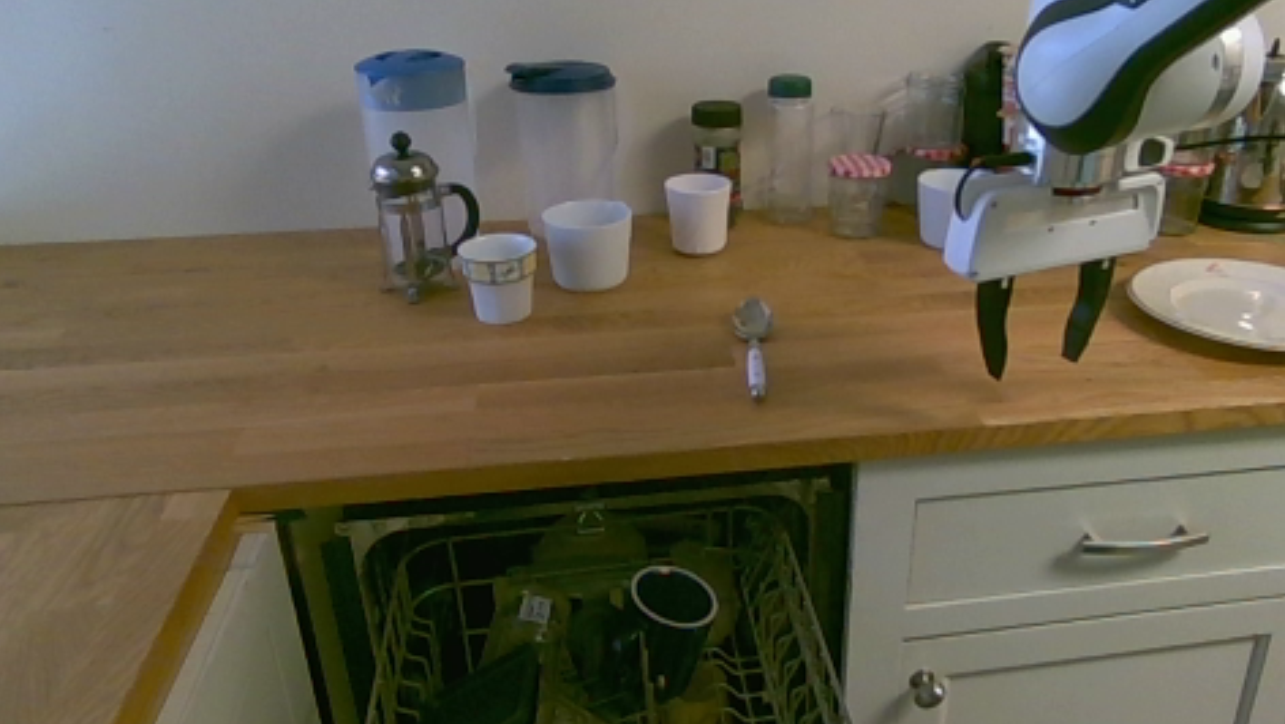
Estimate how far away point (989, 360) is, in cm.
91.6
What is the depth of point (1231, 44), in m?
0.71
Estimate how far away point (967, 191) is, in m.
0.83
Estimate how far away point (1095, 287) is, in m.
0.92
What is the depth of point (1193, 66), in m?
0.70
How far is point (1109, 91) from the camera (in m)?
0.67
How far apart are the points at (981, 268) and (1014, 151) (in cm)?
9.6
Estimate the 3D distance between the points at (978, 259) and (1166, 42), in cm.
24.2
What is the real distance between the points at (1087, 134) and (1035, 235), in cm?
17.2
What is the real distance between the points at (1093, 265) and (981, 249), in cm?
13.3
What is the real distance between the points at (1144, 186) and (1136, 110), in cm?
21.9
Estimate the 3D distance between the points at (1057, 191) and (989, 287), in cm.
9.0
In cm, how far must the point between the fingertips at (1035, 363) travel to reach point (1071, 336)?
4.3
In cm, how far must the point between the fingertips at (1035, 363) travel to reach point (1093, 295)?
7.4
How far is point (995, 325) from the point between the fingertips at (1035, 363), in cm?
7.5
